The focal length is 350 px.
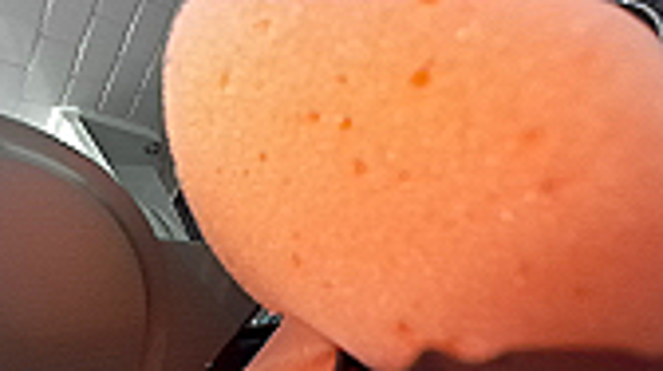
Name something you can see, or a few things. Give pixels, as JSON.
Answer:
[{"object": "orange-red foam sponge", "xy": [424, 167]}]

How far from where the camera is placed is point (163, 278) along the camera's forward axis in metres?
0.147
